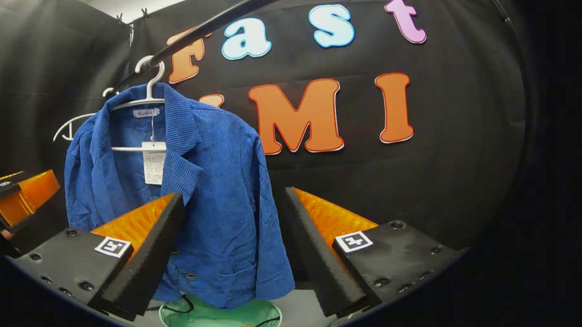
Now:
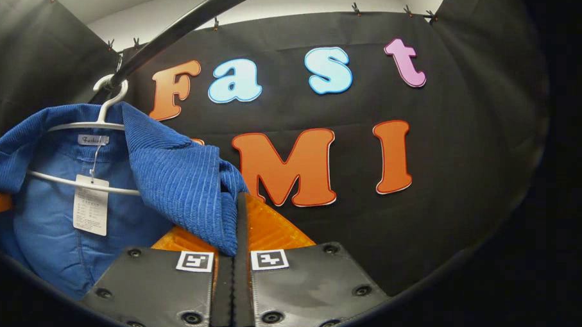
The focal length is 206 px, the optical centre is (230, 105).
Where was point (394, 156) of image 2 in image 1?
[396, 107]
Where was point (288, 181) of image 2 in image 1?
[300, 127]
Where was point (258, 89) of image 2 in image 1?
[268, 45]
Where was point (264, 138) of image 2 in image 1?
[277, 88]
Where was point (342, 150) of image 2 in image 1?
[347, 99]
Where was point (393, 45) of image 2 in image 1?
[393, 3]
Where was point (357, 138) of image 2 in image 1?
[361, 88]
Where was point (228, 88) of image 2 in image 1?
[239, 45]
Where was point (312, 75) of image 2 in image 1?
[317, 30]
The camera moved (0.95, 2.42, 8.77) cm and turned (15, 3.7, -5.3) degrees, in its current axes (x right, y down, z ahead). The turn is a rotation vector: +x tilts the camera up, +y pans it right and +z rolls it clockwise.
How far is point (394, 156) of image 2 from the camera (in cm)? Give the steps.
Same point in image 1: (396, 107)
Lens distortion: too large to triangulate
Estimated depth ≈ 54.5 cm
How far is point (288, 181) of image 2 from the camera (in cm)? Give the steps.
Same point in image 1: (300, 127)
Lens distortion: too large to triangulate
Estimated depth ≈ 64.0 cm
